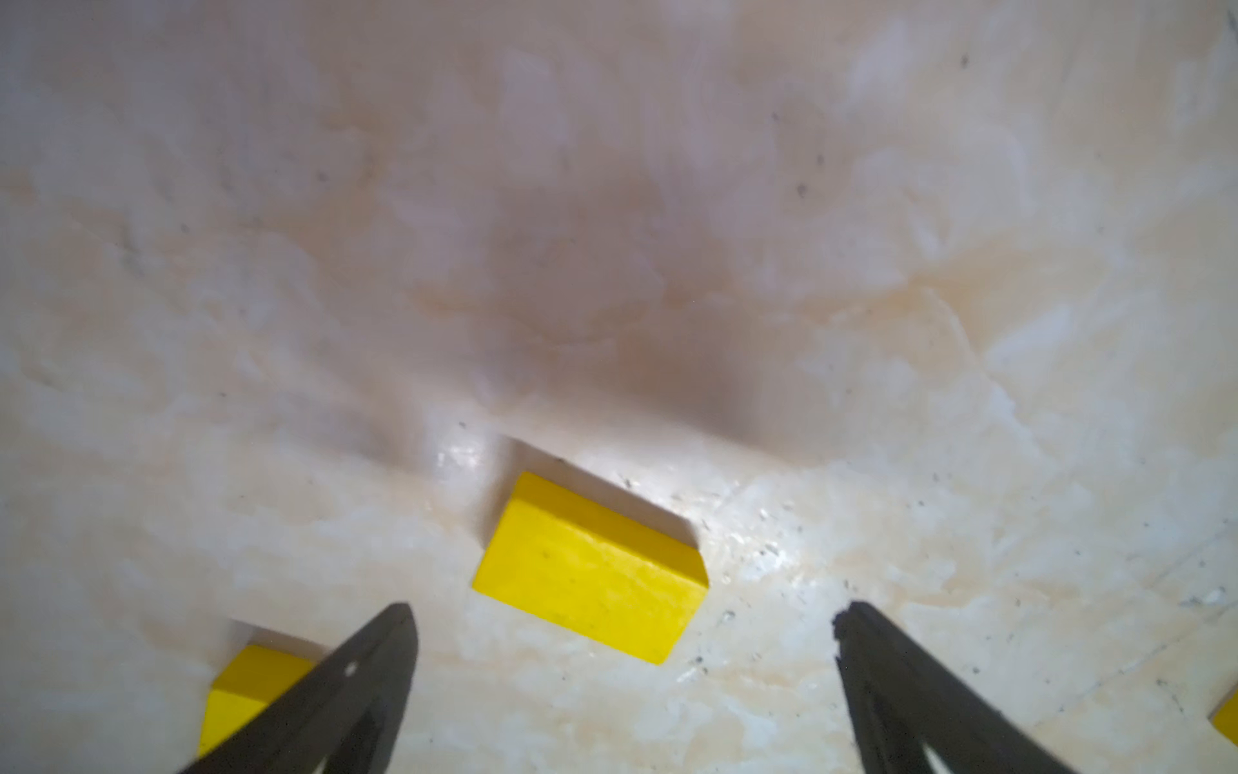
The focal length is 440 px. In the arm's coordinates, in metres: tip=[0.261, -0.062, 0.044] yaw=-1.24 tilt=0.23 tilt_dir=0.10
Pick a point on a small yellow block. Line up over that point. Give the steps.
Small yellow block: pixel (578, 565)
Going straight down, the gripper lands at: (620, 560)
Gap right in the picture ≈ -0.011 m
Gap up in the picture ≈ -0.001 m
Picture right, in the arm's axes = (cos(yaw), sin(yaw)) = (cos(-1.24), sin(-1.24)) = (0.325, -0.946)
Picture up, in the arm's axes = (-sin(yaw), cos(yaw)) = (0.946, 0.325)
Move = gap right * picture right + gap up * picture up = -0.011 * (0.325, -0.946) + (-0.001) * (0.946, 0.325) = (-0.005, 0.010) m
Target = tip + move = (0.261, -0.062) + (-0.005, 0.010) = (0.256, -0.052) m
Length of the move = sqrt((-0.005)^2 + 0.010^2) = 0.011 m
Lined up before the move (within 0.02 m)? 0.011 < 0.02, so yes
